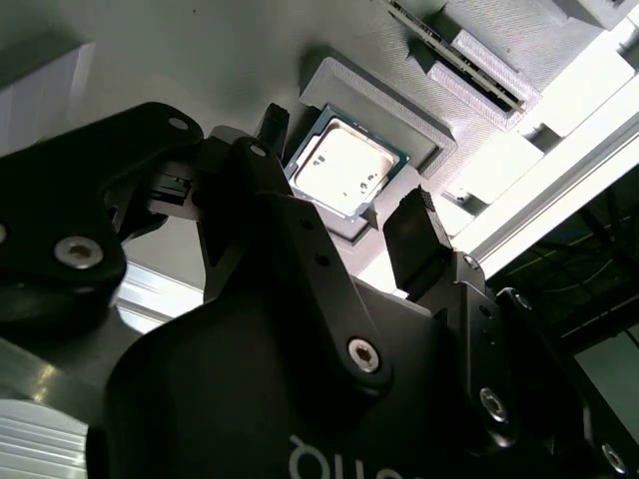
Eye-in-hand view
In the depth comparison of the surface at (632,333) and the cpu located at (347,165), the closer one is the cpu located at (347,165).
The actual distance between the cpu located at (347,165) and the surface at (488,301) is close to 69 millimeters.
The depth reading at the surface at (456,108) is 146 millimeters.
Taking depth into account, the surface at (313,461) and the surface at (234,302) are 31 millimeters apart.
